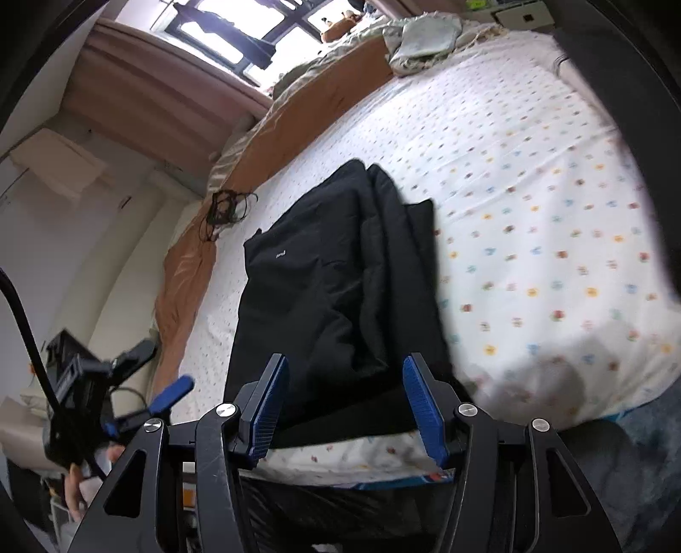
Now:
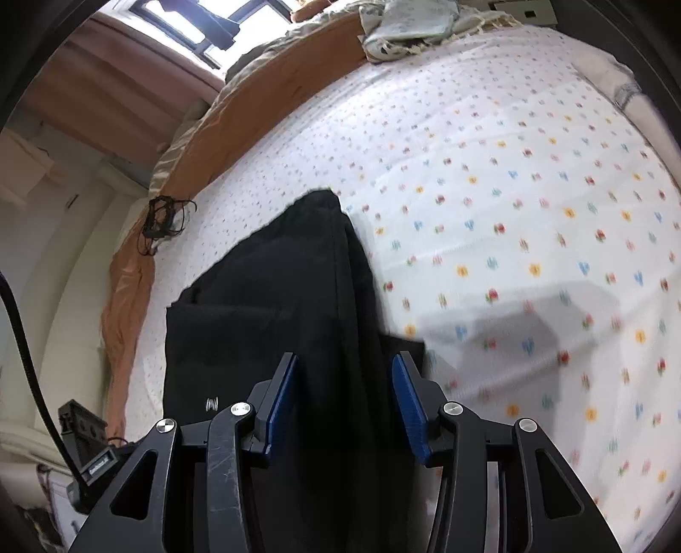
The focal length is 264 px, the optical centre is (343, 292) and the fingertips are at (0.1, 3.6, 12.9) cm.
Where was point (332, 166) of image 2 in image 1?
[376, 145]
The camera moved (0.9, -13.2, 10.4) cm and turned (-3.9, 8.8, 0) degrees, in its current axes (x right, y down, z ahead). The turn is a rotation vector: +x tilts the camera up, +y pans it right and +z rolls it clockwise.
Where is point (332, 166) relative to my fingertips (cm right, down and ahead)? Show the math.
Same point in image 1: (376, 145)
Lens distortion: too large to triangulate
Depth ≈ 28.7 cm
Right of the camera ≈ -1.4 cm
Down from the camera ≈ -15.1 cm
From the fingertips = (right, down, depth) − fingertips = (-1.4, -15.1, 28.7) − (0.1, 3.6, 12.9) = (-1.5, -18.7, 15.8) cm
Would closing now pinch that exact spot? no
